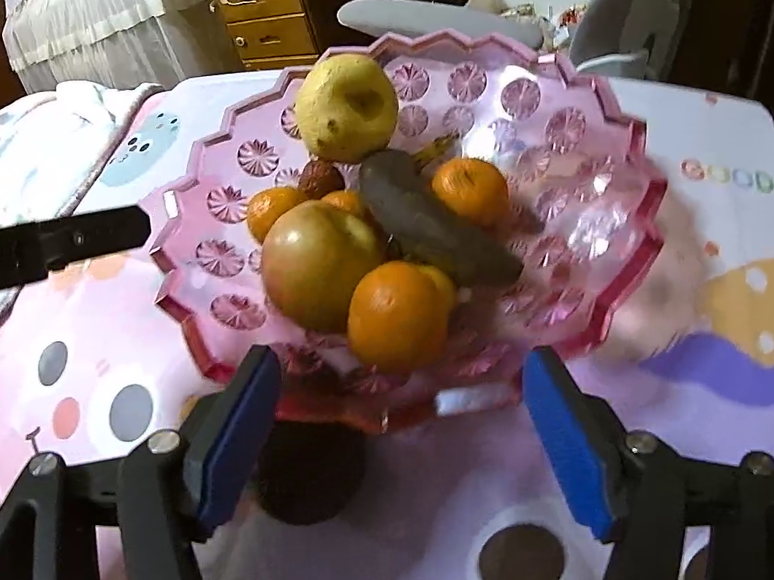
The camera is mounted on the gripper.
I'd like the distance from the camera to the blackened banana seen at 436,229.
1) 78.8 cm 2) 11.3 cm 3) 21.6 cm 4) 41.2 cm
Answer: 3
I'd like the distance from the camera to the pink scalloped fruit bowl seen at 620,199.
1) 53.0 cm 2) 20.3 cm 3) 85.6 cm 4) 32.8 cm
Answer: 2
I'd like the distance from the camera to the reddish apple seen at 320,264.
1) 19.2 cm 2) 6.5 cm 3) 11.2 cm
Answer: 1
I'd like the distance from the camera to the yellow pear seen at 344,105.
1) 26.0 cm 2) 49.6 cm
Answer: 1
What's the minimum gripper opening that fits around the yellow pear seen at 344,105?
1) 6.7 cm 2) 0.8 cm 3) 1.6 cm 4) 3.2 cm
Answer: 1
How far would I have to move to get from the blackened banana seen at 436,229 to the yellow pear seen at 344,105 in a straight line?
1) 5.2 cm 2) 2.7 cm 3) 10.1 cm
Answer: 3
